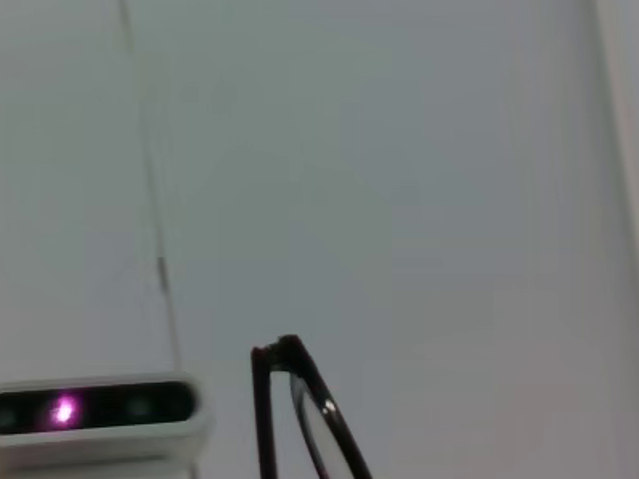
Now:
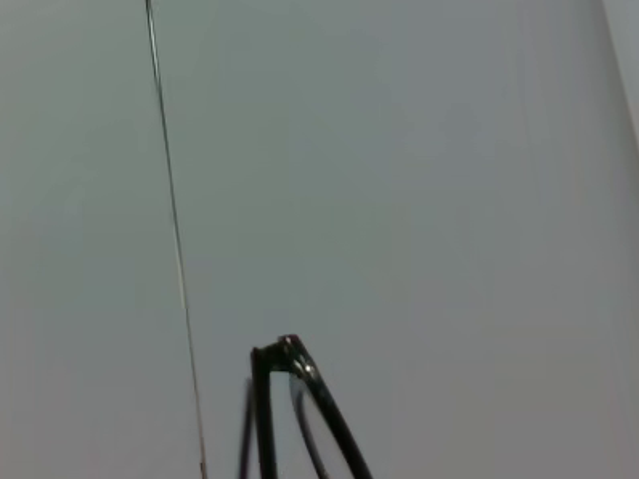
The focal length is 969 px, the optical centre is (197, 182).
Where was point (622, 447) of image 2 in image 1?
[534, 236]
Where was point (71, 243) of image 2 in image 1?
[17, 67]
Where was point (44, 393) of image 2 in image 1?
[0, 209]
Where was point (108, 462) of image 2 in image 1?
[65, 269]
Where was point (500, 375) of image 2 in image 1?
[426, 176]
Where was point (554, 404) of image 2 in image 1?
[475, 200]
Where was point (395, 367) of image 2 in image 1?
[330, 173]
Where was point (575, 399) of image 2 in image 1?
[494, 195]
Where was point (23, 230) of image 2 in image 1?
out of view
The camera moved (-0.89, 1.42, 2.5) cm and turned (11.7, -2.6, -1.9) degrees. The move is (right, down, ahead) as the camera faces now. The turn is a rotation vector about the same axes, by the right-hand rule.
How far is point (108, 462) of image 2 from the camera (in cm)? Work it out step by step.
In image 1: (65, 269)
Lens distortion: small
Without the rotation = (65, 269) rotated by (-11.7, 2.6, 1.9) degrees = (99, 470)
Disparity in x = 99 - 108 = -9 px, too small to triangulate
Estimated depth ≈ 66.1 cm
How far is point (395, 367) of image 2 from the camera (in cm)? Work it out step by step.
In image 1: (330, 173)
Lens distortion: small
Without the rotation = (330, 173) rotated by (-11.7, 2.6, 1.9) degrees = (375, 379)
Disparity in x = 375 - 395 = -20 px
Pixels from centre = 375 - 197 = 178 px
Depth = (focal length · move right - pixels from centre · move ahead) / disparity = (969 · (-0.89) - 178 · 2.5) / (-20) = (-862.41 - 445) / (-20) = -1307.41 / (-20) = 65.4 cm
